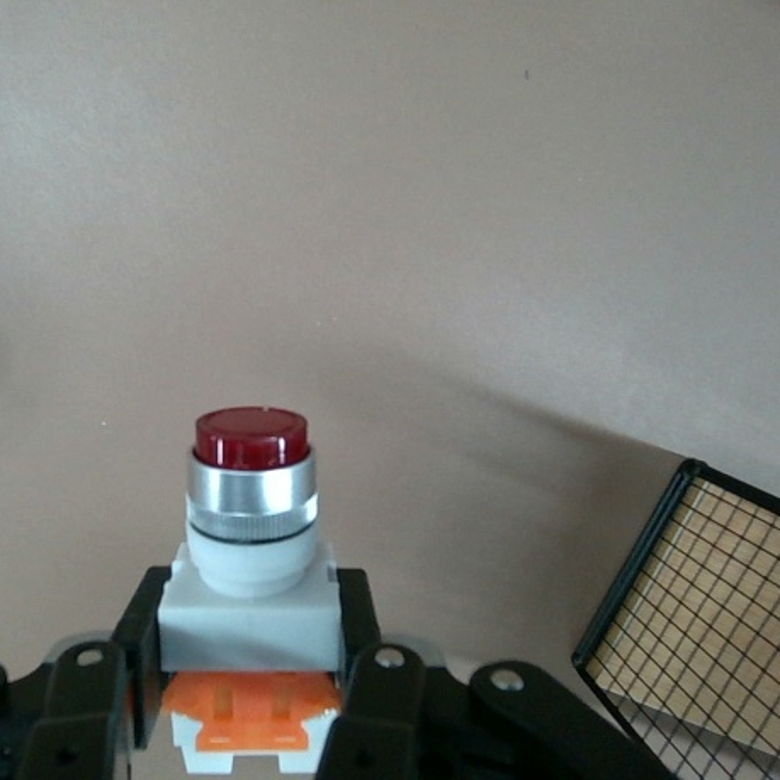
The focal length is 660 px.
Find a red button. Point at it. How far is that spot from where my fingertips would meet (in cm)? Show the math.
Where the fingertips would meet: at (254, 628), depth ≈ 16.4 cm
Red button: at (247, 439), depth ≈ 13.0 cm
Forward = object depth - fingertip depth = 13.0 - 16.4 = -3.4 cm
Right of the fingertips ≈ 0.1 cm
Down from the fingertips ≈ -5.0 cm
Distance = √(forward² + right² + down²) = √((-3.4)² + 0.1² + (-5.0)²) = 6.0 cm
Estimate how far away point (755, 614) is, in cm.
34.1
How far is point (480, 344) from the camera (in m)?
0.394
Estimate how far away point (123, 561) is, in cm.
40.3
